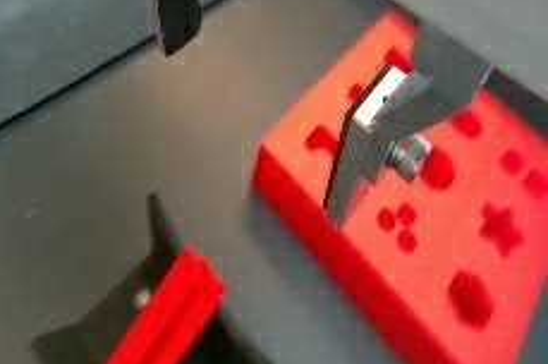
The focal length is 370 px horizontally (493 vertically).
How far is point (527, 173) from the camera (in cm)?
36.0
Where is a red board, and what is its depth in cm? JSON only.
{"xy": [448, 267], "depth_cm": 30.1}
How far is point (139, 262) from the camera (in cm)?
31.8
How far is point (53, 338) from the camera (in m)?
0.258
